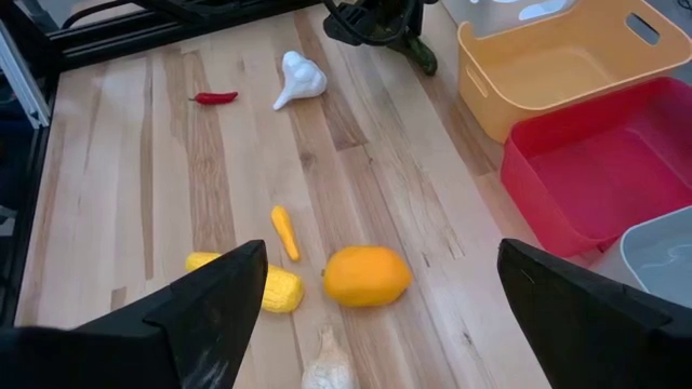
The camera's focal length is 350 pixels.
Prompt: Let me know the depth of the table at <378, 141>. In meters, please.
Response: 0.417 meters

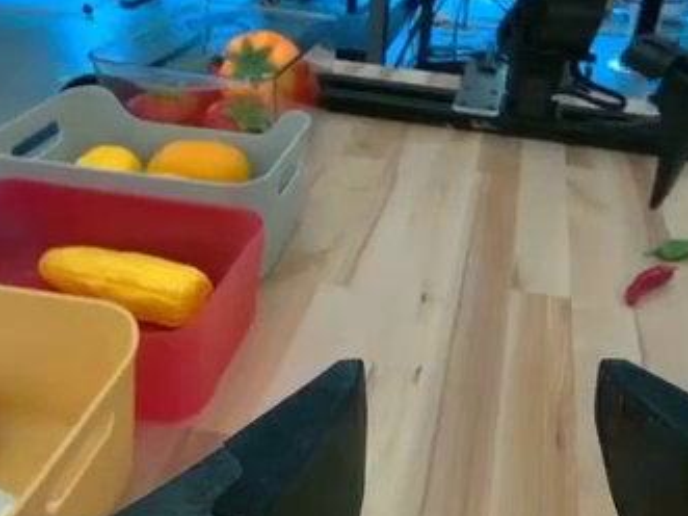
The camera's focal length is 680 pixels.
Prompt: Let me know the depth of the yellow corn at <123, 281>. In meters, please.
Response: 0.416 meters

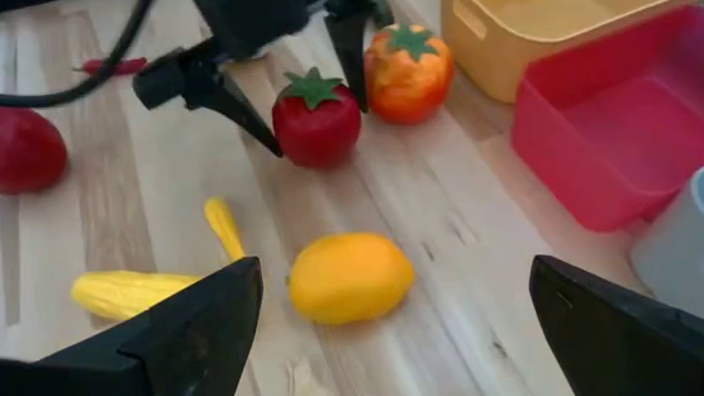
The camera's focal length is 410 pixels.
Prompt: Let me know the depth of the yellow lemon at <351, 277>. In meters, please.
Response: 0.230 meters

